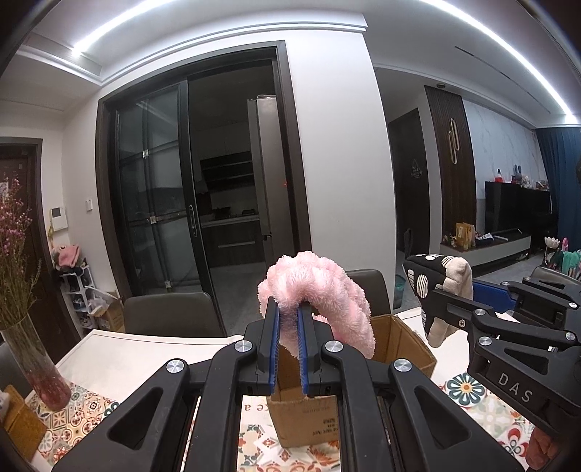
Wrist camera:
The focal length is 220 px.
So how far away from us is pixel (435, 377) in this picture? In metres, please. 0.327 metres
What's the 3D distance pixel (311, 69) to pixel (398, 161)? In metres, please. 2.470 metres
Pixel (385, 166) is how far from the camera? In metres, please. 1.265 metres
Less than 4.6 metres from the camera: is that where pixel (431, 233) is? yes
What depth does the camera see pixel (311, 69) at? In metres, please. 1.096 metres
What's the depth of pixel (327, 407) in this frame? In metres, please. 0.216 metres
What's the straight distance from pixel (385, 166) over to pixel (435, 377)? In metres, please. 1.261 metres
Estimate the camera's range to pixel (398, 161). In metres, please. 2.995 metres
